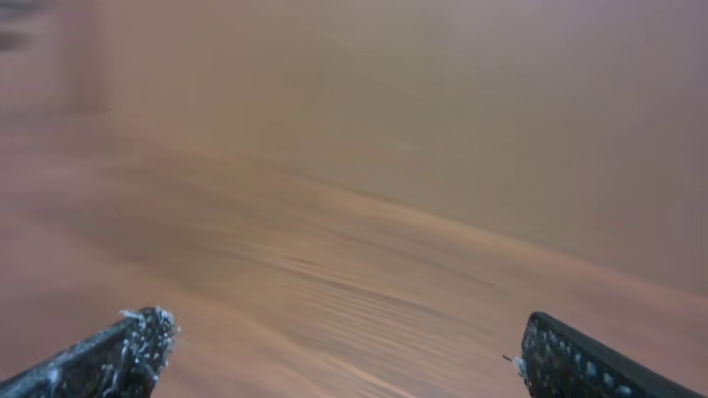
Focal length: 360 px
[INFO] closer one (the surface at (x=358, y=110), the surface at (x=288, y=223)): surface at (x=288, y=223)
[INFO] the surface at (x=533, y=60) depth estimate (inches): 20.3
[INFO] distance from camera to the surface at (x=409, y=270) (inches): 18.5
[INFO] straight-line distance the surface at (x=311, y=160) to the surface at (x=288, y=223) (inches): 8.5
[INFO] the surface at (x=372, y=34) distance to camera (inches): 23.7
[INFO] camera-to-surface at (x=311, y=160) distance (inches): 28.4
